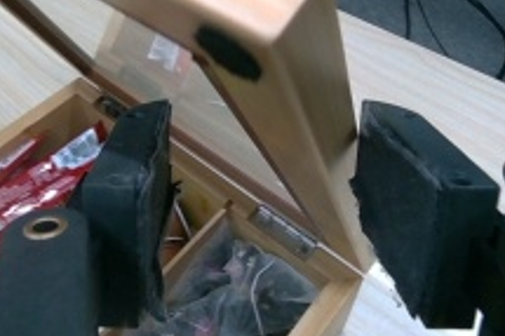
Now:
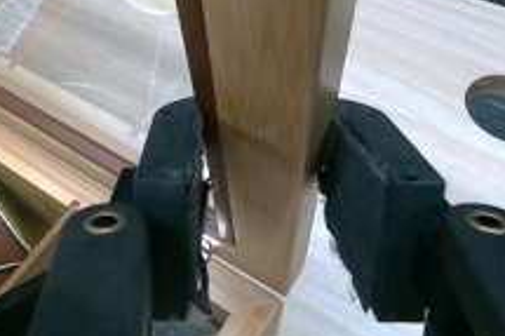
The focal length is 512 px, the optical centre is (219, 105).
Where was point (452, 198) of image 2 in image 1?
hidden
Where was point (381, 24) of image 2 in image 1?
[441, 103]
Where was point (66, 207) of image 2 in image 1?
[224, 203]
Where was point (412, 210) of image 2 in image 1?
on the gripper
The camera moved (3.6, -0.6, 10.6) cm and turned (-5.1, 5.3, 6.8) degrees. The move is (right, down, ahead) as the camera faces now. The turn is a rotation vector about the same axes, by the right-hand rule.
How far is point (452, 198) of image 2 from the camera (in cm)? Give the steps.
Match in image 1: hidden, so can't triangulate
Estimated depth: about 26.0 cm
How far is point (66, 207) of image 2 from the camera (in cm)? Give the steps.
Match in image 1: (224, 203)
Lens distortion: small
Without the rotation = (224, 203) rotated by (5.1, -5.3, -6.8) degrees = (186, 158)
Parallax in x = 186 - 66 = 120 px
Pixels from centre = 186 - 219 = -33 px
Depth = (focal length * move right - pixels from centre * move ahead) / parallax = (512 * 3.6 - (-33) * 10.6) / 120 = (1843.2 - (-349.8)) / 120 = 2193 / 120 = 18.3 cm
